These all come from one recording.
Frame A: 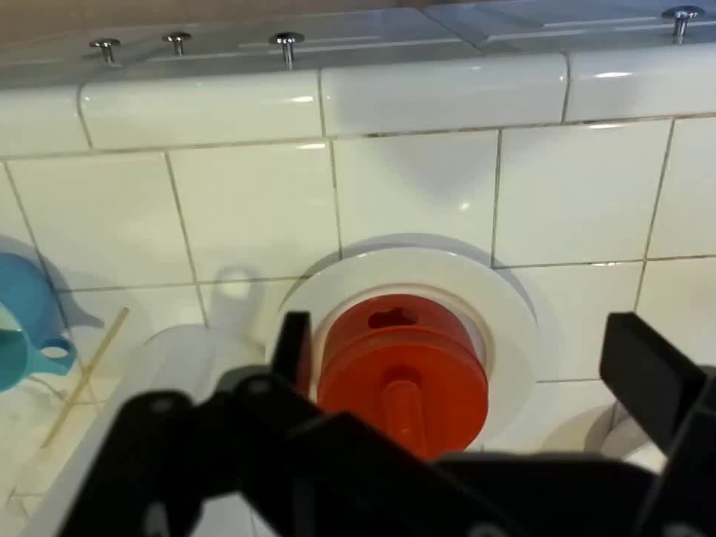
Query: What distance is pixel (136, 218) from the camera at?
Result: 15.4 inches
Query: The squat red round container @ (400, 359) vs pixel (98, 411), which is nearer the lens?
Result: the squat red round container @ (400, 359)
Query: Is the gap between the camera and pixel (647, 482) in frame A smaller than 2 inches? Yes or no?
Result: no
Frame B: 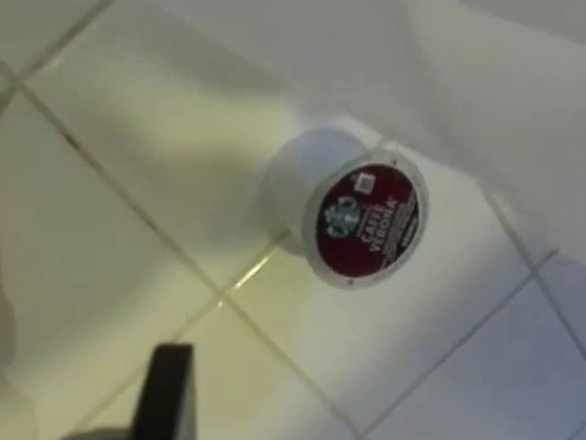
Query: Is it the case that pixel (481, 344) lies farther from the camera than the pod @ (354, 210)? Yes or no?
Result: yes
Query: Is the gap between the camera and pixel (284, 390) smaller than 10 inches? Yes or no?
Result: no
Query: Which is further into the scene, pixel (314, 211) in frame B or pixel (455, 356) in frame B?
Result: pixel (455, 356) in frame B
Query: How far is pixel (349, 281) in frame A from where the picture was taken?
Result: 15.5 inches
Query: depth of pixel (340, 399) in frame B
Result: 14.9 inches
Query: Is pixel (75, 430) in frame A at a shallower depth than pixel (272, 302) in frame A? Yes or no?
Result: no
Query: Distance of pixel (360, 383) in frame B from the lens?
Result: 15.0 inches
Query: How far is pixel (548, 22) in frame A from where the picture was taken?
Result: 15.4 inches
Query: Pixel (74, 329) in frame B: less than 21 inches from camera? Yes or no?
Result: yes
